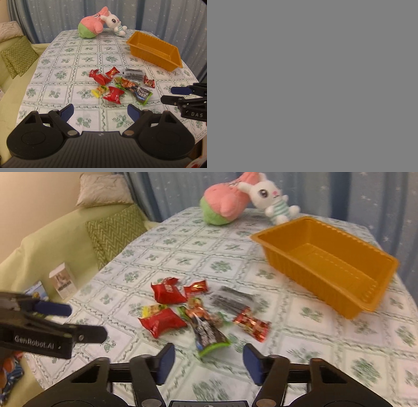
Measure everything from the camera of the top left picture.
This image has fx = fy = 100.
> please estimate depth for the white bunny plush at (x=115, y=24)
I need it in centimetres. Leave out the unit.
50.7
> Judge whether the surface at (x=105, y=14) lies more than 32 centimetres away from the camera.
Yes
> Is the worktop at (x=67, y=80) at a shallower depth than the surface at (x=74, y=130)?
No
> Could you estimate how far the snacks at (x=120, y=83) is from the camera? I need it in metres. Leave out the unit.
0.289
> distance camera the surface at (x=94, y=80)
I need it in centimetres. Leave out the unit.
29.1
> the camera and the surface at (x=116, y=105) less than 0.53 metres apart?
Yes
